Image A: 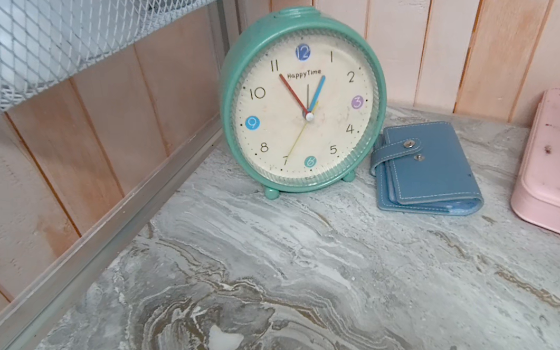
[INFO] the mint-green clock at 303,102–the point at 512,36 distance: 265 millimeters
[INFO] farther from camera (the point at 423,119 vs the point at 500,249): the point at 423,119
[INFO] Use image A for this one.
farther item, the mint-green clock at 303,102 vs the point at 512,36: the point at 512,36
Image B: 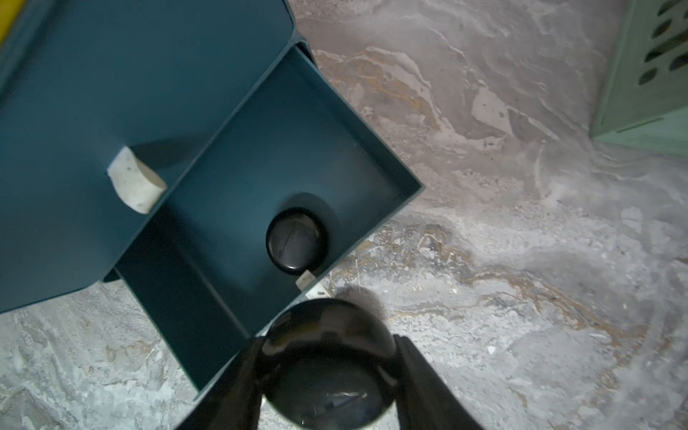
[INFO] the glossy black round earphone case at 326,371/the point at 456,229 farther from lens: the point at 456,229
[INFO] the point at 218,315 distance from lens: 206 millimeters
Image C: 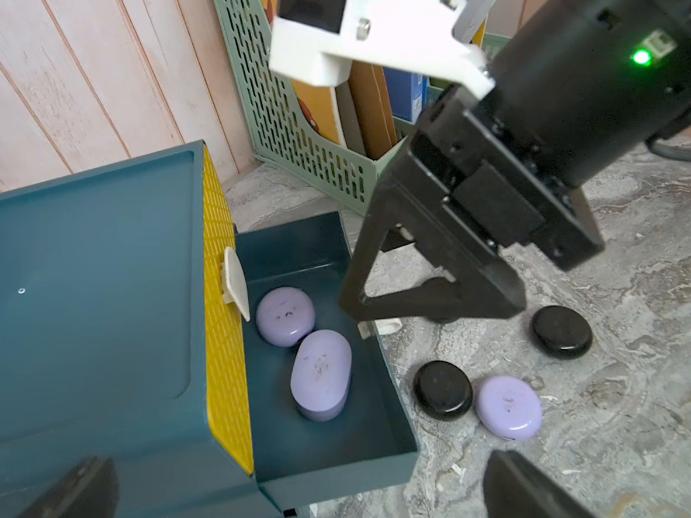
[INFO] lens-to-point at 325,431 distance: 260 millimeters
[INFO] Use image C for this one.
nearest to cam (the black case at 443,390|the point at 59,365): the point at 59,365
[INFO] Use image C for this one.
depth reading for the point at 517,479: 88 millimeters
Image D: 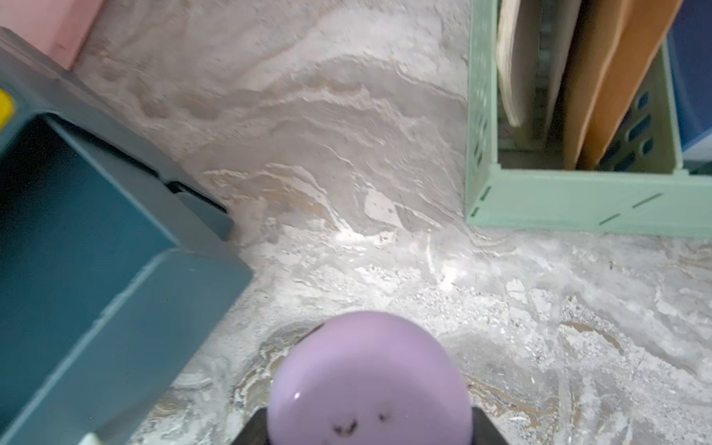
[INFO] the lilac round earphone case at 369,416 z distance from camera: 74 millimeters
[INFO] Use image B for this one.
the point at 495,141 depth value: 174 millimeters
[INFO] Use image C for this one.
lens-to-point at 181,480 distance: 164 millimeters
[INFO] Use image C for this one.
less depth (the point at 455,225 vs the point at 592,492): the point at 455,225
